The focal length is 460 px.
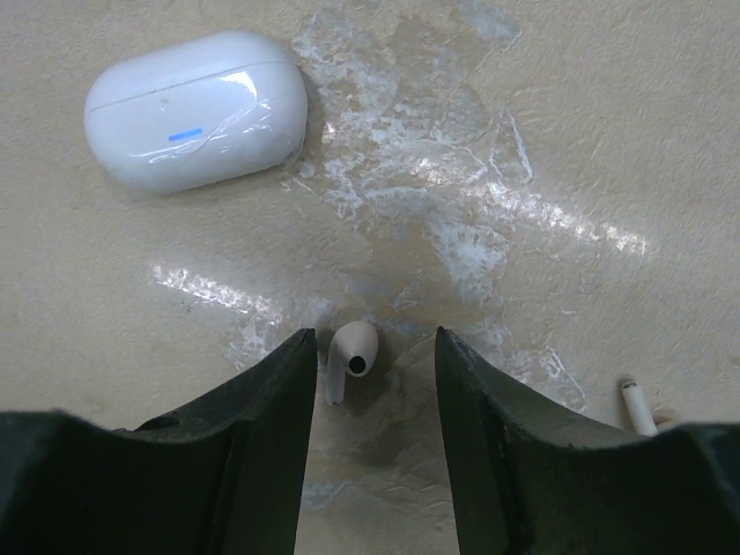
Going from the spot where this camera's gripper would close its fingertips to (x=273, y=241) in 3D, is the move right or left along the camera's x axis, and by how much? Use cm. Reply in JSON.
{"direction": "left", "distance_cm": 3.4}

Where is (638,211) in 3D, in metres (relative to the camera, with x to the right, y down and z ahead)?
(0.082, -0.023, 0.142)

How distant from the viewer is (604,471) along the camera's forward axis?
44 millimetres

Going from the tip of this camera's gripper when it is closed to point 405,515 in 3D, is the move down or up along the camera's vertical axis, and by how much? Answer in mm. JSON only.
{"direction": "down", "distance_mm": 65}

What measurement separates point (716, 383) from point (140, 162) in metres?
0.193

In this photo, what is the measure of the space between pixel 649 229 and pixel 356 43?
0.110 meters

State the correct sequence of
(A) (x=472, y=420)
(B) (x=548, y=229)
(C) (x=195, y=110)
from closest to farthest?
(A) (x=472, y=420) < (C) (x=195, y=110) < (B) (x=548, y=229)

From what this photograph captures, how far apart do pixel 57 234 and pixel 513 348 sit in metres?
0.164

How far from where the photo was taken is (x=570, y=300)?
0.486ft

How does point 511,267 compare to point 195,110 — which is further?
point 511,267

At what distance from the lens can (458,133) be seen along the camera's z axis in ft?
0.472

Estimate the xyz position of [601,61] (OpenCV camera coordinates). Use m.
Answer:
(0.068, -0.068, 0.137)

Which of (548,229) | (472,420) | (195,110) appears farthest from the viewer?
(548,229)

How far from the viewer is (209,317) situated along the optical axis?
0.159 m

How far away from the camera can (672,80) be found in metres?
0.137

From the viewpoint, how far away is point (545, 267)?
0.483 feet

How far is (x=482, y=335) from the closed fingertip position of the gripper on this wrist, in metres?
0.036

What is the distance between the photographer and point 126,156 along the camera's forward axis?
13.0cm

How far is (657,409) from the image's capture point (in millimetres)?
150

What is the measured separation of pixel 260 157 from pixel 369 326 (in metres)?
0.063

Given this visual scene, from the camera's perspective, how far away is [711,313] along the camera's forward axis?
0.145 metres

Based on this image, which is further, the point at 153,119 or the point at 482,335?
the point at 482,335

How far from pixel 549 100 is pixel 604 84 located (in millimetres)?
17

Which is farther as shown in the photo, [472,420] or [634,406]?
[634,406]

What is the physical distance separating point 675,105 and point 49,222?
0.212 m

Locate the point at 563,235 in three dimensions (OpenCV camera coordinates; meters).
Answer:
(0.059, -0.016, 0.145)

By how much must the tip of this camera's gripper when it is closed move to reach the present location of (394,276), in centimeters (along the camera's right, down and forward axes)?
(0.7, -2.0, 0.2)
